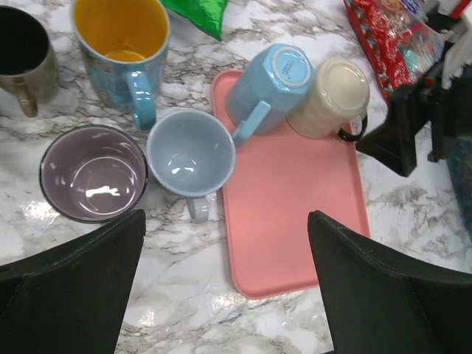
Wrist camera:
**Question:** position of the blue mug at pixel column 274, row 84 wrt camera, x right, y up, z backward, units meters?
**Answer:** (0.039, 0.101, -0.304)

